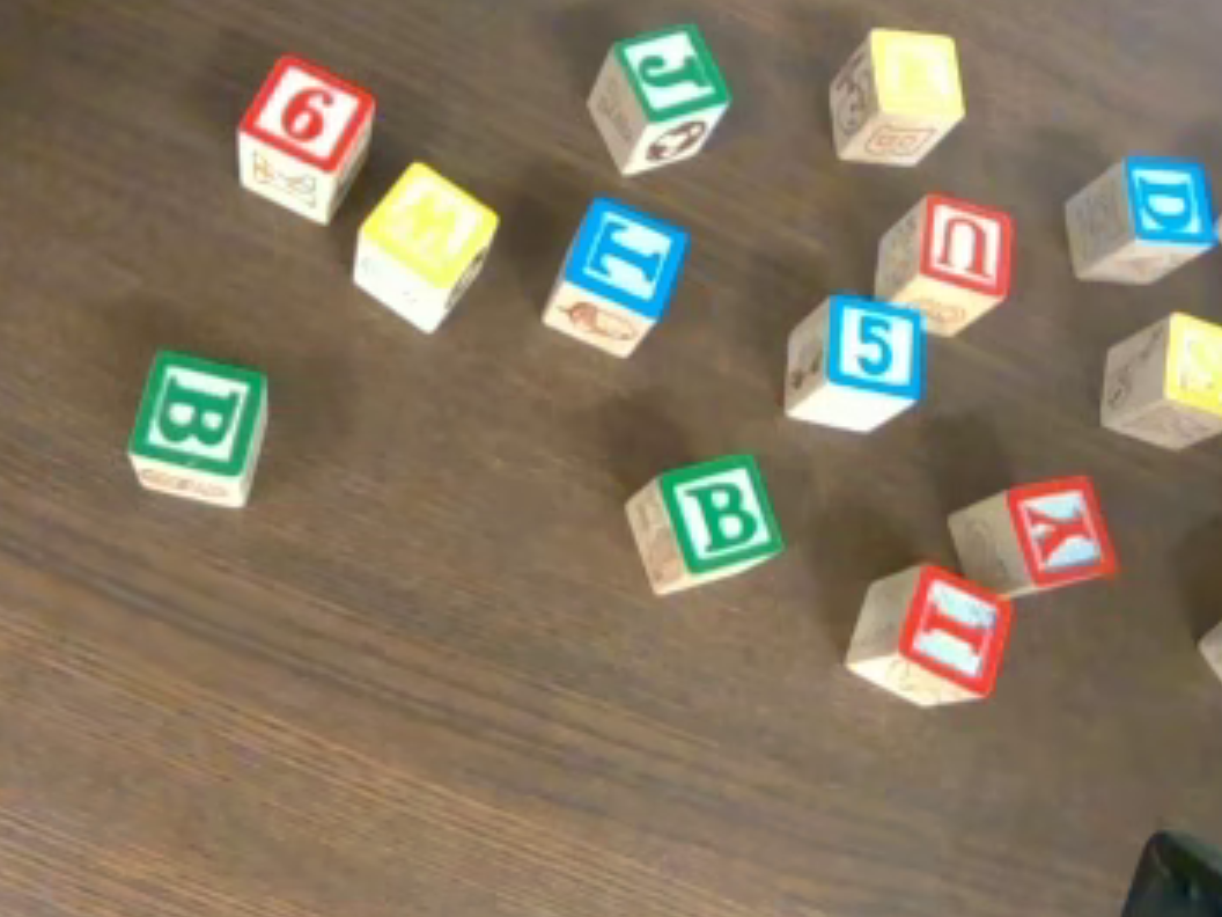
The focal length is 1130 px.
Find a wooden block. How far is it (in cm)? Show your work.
Position in the image: (1178, 366)
Edges: (1176, 314), (1176, 446)
Span in the image = 446 − 314 = 132 px
True span ≈ 4.4 cm
Depth = focal length × true span / span in the image = 1130 × 4.4 / 132 = 37.7 cm
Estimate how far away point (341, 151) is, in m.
0.324
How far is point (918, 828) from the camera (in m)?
0.337
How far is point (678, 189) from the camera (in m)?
0.377
